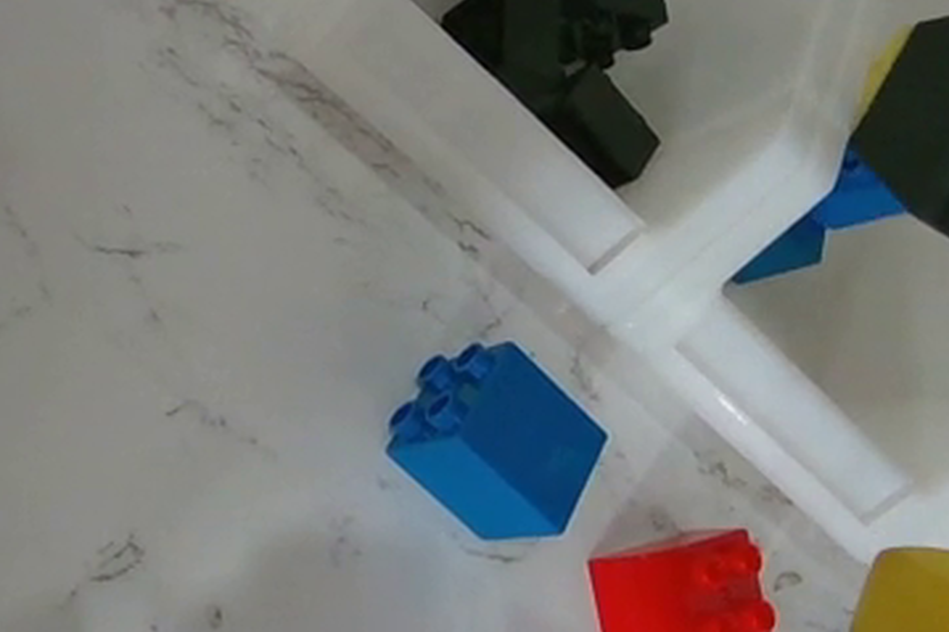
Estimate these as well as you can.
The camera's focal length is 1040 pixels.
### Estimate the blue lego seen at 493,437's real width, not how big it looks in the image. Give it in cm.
roughly 5.0 cm

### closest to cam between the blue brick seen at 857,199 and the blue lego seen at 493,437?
The blue lego is the nearer one.

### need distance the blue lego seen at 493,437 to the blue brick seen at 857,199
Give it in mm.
Estimated: 151 mm.

